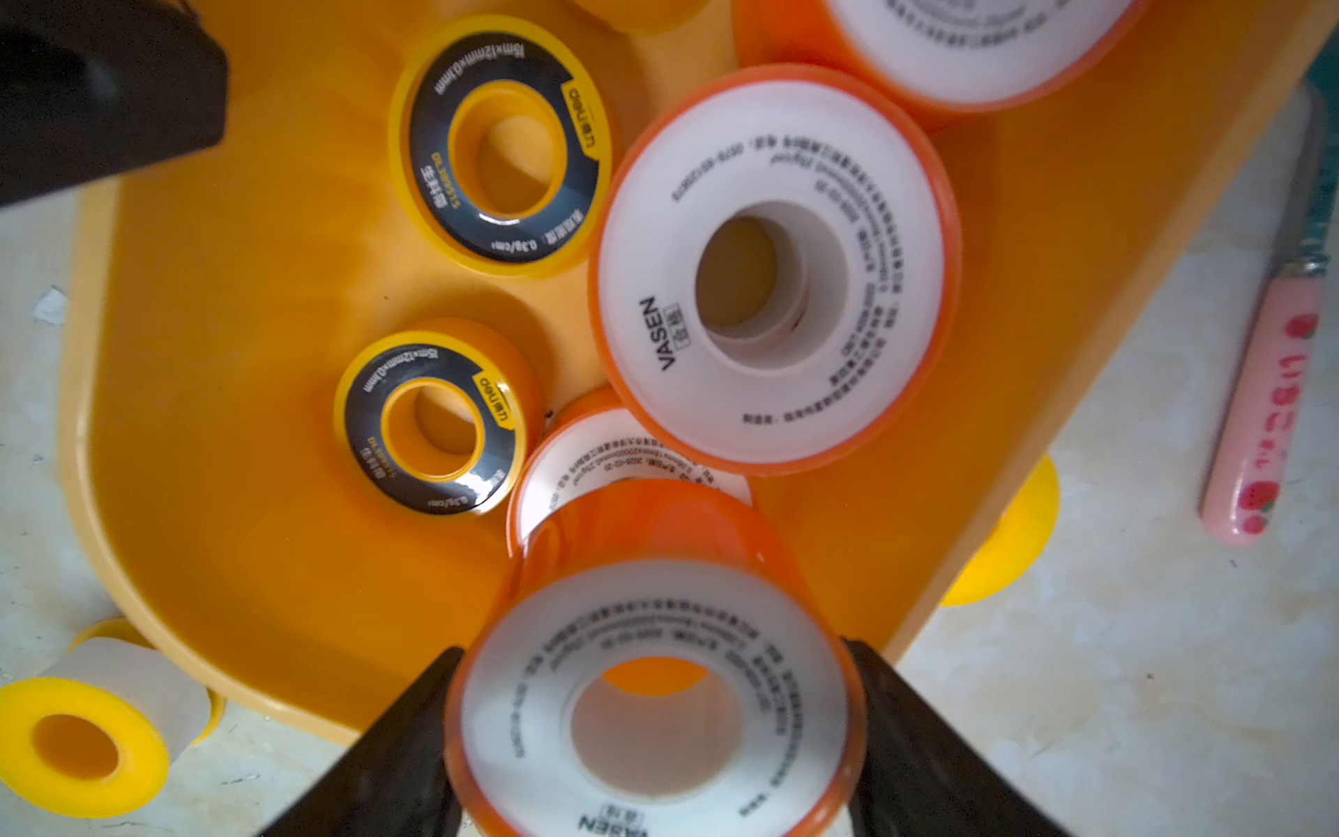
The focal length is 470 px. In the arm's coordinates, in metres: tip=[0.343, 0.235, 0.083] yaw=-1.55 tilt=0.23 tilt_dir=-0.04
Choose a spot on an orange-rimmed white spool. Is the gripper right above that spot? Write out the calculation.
Orange-rimmed white spool: pixel (657, 570)
Going straight down, the gripper lands at: (655, 511)
Gap right in the image ≈ 0.000 m
Gap up in the image ≈ 0.027 m (as if seen from straight overhead; perspective puts the point's pixel below the landing spot)
Image right, in the arm's axes = (cos(yaw), sin(yaw)) = (cos(-1.55), sin(-1.55)) = (0.021, -1.000)
Image up, in the arm's axes = (-sin(yaw), cos(yaw)) = (1.000, 0.021)
Move = gap right · image right + gap up · image up = 0.000 · (0.021, -1.000) + 0.027 · (1.000, 0.021) = (0.027, 0.001) m
Goal = tip + move = (0.343, 0.235) + (0.027, 0.001) = (0.370, 0.236) m
Distance to move = √(0.027² + 0.001²) = 0.027 m
Lined up (within 0.02 m)? 0.027 ≥ 0.02, so no
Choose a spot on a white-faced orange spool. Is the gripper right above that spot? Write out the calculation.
White-faced orange spool: pixel (959, 59)
Going straight down, the gripper lands at: (655, 511)
Gap right in the image ≈ 0.054 m
Gap up in the image ≈ 0.109 m
Image right, in the arm's axes = (cos(yaw), sin(yaw)) = (cos(-1.55), sin(-1.55)) = (0.021, -1.000)
Image up, in the arm's axes = (-sin(yaw), cos(yaw)) = (1.000, 0.021)
Move = gap right · image right + gap up · image up = 0.054 · (0.021, -1.000) + 0.109 · (1.000, 0.021) = (0.110, -0.052) m
Goal = tip + move = (0.343, 0.235) + (0.110, -0.052) = (0.453, 0.183) m
Distance to move = √(0.110² + (-0.052)²) = 0.122 m
Lined up (within 0.02 m)? 0.122 ≥ 0.02, so no
